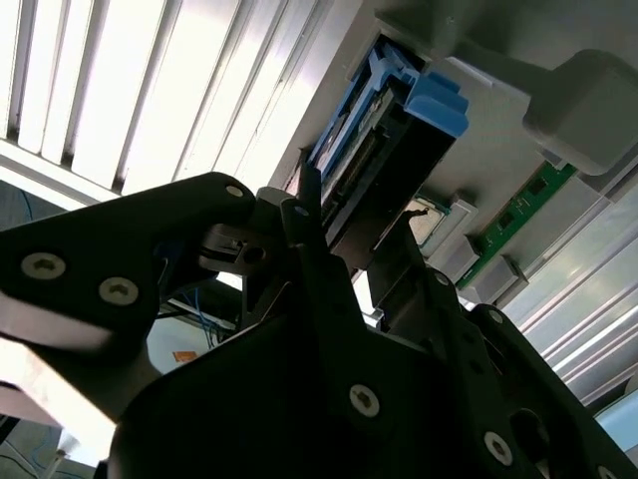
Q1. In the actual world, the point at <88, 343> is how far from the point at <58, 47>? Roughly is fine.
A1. approximately 27 cm

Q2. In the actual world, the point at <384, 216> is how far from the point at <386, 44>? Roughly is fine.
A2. approximately 11 cm

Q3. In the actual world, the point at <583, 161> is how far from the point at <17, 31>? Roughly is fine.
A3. approximately 32 cm

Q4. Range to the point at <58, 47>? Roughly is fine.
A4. approximately 25 cm

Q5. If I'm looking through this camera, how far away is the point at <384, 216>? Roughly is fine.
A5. approximately 13 cm

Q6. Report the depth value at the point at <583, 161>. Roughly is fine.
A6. approximately 12 cm

